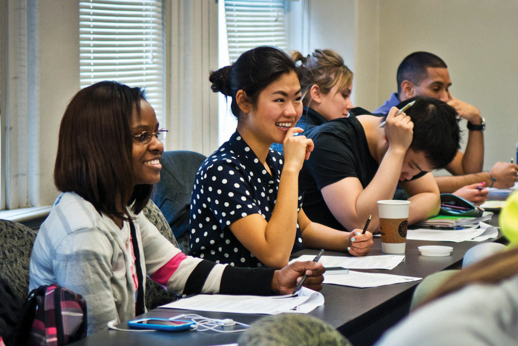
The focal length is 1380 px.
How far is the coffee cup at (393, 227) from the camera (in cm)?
344.9
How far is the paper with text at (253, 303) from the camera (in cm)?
305.9
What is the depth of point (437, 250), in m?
3.435
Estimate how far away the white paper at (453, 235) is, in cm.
369.6
